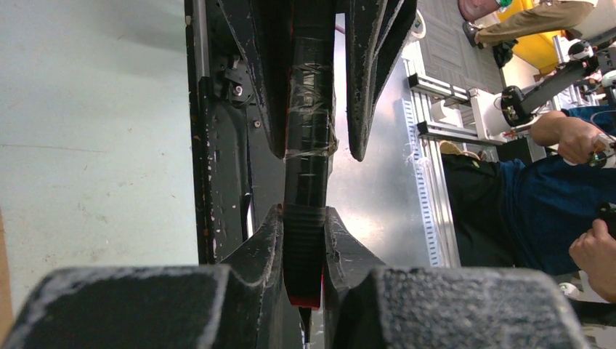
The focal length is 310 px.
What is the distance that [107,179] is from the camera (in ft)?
1.132

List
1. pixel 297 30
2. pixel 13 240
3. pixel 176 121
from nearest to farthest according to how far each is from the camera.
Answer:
1. pixel 297 30
2. pixel 13 240
3. pixel 176 121

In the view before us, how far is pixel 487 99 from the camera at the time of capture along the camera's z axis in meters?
0.899

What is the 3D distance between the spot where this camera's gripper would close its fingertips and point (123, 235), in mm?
286

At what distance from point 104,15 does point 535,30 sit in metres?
3.679

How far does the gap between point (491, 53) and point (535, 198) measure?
3648mm

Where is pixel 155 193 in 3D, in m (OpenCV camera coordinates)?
(-0.185, 0.021, 0.372)

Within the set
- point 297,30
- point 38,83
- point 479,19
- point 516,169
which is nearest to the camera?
point 297,30

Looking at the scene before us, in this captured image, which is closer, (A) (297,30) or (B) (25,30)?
(A) (297,30)

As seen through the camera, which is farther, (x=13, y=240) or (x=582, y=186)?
(x=582, y=186)

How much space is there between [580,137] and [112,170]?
996 millimetres

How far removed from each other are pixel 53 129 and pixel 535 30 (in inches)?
148.18

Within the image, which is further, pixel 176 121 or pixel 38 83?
pixel 176 121

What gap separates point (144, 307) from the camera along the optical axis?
32mm

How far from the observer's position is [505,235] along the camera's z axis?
90.6 cm

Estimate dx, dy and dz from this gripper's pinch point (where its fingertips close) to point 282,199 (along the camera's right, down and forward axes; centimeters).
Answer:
(-4.0, 1.9, 32.1)

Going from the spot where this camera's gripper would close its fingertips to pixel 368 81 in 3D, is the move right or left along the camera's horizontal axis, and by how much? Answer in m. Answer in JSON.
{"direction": "right", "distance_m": 0.024}

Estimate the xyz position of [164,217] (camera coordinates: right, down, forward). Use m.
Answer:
(-0.175, 0.051, 0.373)

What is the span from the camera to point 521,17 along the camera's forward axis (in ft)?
9.754

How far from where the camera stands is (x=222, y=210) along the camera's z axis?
16.31 inches

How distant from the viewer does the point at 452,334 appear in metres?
0.030

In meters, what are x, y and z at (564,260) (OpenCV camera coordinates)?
(0.686, 0.230, 0.832)

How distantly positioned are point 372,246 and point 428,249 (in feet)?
0.589

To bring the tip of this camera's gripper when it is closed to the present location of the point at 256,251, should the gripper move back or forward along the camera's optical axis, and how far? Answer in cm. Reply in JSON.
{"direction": "back", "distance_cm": 6.1}

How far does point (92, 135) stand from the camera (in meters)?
0.345

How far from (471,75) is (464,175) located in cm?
286.3

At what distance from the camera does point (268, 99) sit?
4.95 inches
